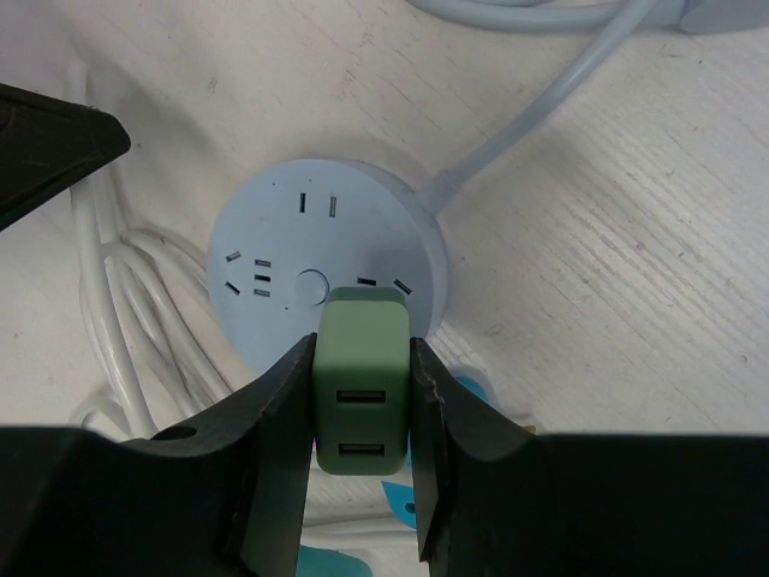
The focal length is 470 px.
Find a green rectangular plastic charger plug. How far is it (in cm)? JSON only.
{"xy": [362, 373], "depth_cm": 12.1}
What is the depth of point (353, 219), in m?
0.177
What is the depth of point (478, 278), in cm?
19.7
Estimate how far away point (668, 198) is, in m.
0.170
